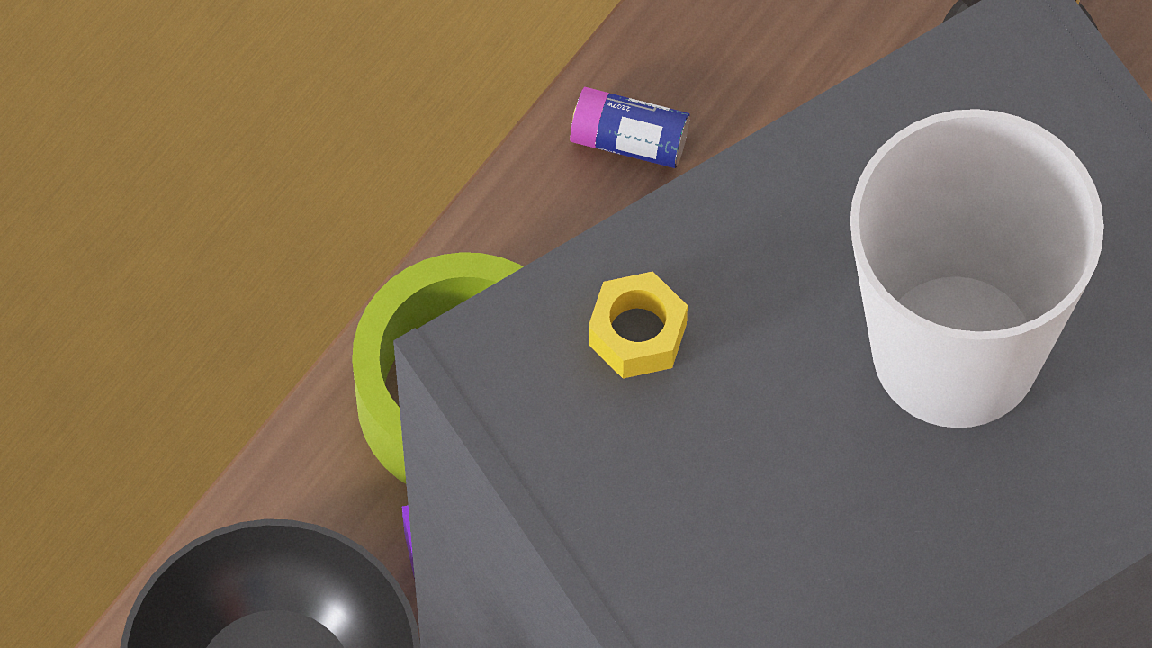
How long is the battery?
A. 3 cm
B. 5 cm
B
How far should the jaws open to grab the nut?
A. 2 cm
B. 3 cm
B
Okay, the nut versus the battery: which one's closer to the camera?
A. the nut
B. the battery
A
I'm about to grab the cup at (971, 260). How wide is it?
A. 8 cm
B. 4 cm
A
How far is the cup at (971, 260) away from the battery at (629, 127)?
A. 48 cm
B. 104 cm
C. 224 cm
A
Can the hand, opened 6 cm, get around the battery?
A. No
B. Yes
B
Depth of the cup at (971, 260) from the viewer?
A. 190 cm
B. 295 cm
A
